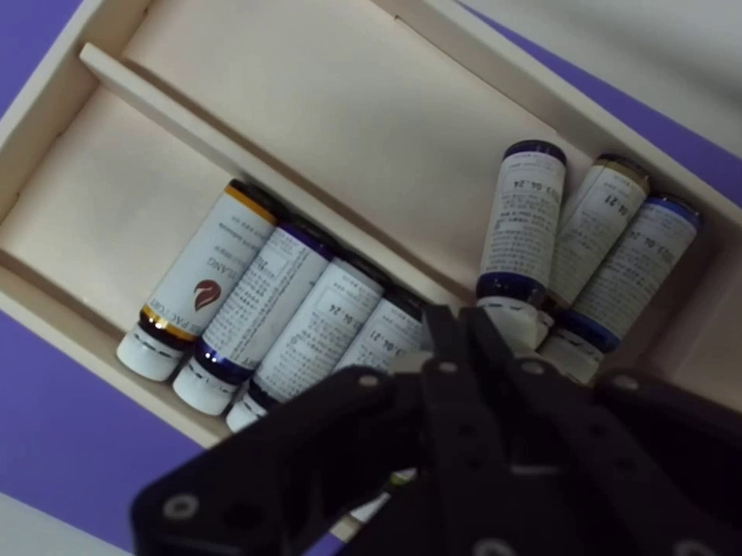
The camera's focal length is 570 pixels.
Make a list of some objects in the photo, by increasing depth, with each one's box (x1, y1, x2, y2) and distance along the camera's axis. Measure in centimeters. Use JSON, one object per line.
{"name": "small labeled bottle", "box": [475, 140, 567, 350], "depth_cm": 19.4}
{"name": "small labeled bottle", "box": [116, 179, 284, 381], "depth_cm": 20.3}
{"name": "small labeled bottle", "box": [173, 215, 337, 415], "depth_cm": 20.5}
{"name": "small labeled bottle", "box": [226, 253, 390, 432], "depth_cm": 20.6}
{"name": "small labeled bottle", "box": [335, 286, 427, 372], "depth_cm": 20.8}
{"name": "small labeled bottle", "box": [543, 154, 650, 315], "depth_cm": 21.0}
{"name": "small labeled bottle", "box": [539, 195, 702, 383], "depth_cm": 21.1}

